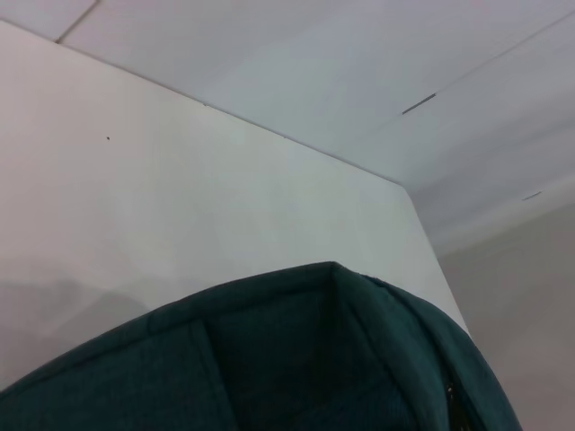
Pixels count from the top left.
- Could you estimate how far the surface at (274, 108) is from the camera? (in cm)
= 54.4
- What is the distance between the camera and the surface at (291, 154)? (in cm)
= 60.8
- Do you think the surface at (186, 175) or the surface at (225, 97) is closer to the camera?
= surface at (186, 175)
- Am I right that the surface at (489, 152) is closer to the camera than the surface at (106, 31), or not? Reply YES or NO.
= NO.
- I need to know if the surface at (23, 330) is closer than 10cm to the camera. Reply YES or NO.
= NO.
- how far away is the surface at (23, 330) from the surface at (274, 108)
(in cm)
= 34.3
